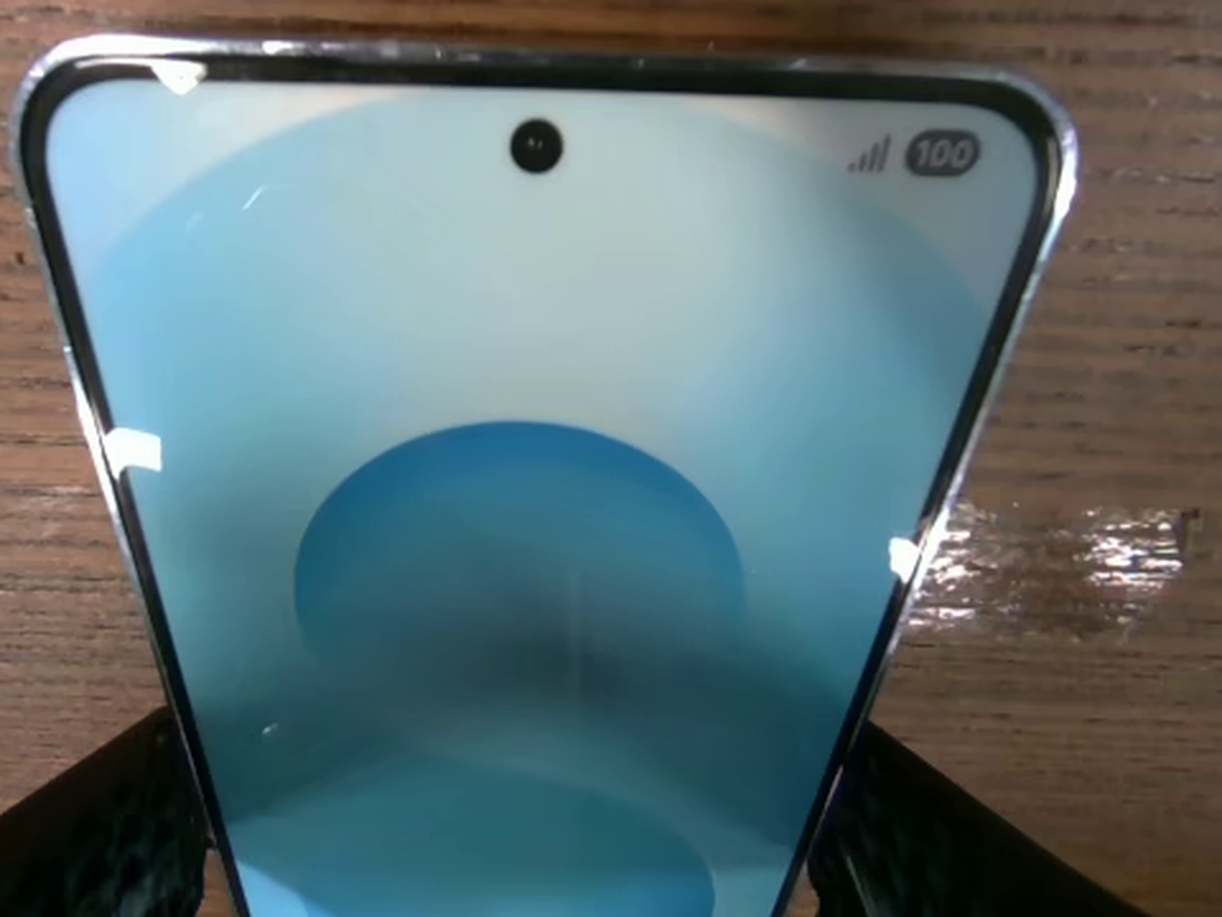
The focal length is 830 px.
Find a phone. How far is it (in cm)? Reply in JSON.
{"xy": [538, 322], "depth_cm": 5.9}
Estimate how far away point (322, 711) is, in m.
0.080
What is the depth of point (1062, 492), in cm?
8.0
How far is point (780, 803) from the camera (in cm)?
8.6
